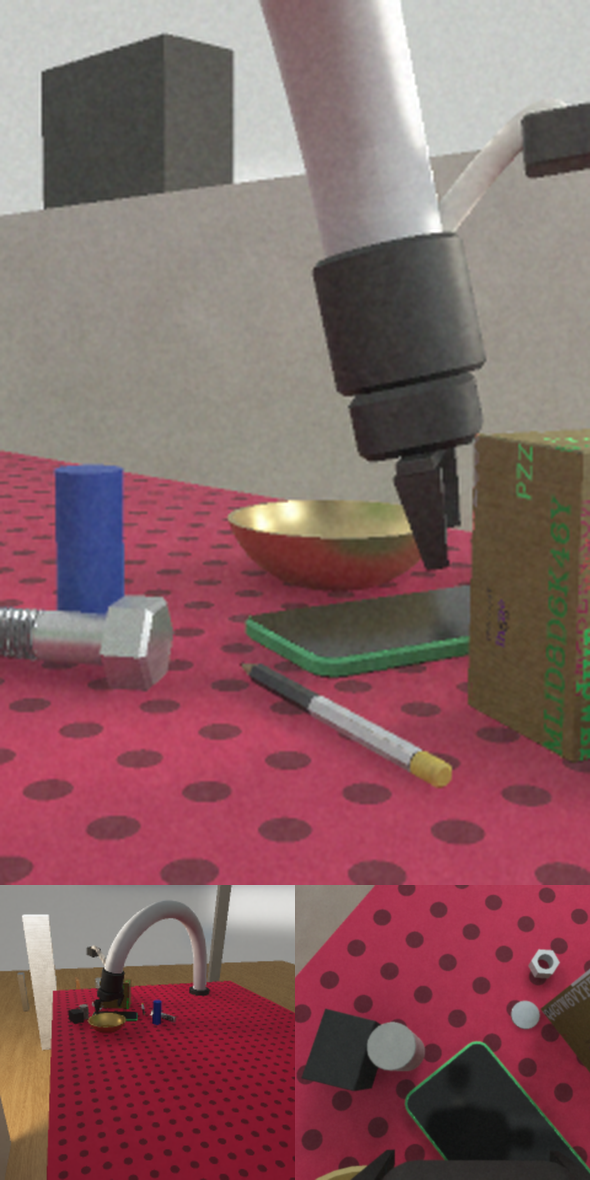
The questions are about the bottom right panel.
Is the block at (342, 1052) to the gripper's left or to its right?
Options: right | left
left
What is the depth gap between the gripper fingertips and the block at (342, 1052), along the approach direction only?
1.2 cm
